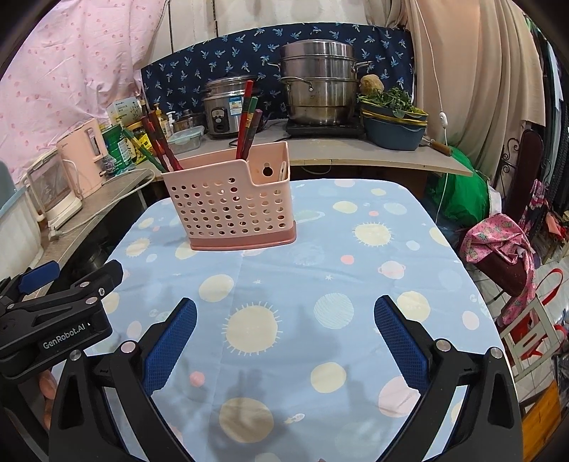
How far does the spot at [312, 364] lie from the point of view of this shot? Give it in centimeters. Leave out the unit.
20.0
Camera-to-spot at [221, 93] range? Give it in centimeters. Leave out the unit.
68.9
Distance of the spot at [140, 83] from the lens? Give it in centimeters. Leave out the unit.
81.7
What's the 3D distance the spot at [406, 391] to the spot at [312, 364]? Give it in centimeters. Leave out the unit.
10.6
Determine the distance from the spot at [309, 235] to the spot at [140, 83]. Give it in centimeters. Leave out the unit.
132.9
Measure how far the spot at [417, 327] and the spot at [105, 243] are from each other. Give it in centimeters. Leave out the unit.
78.5
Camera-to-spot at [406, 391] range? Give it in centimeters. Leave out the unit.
15.7
